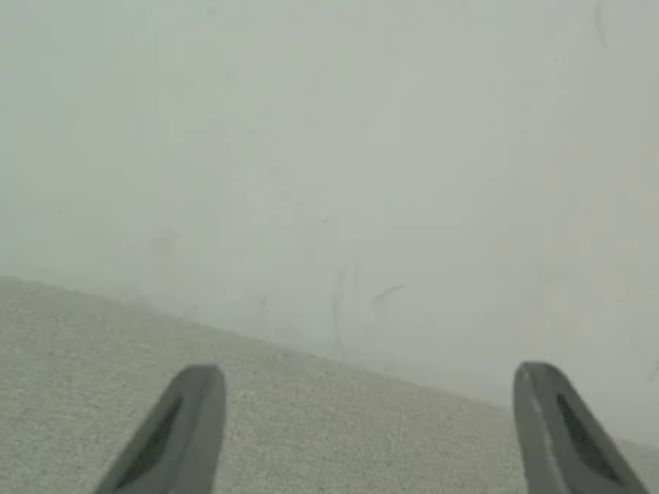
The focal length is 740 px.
- camera range to the wall seen at (401, 27): 51.3 centimetres
- the surface at (222, 227) → the surface at (27, 45) length: 18.8 centimetres
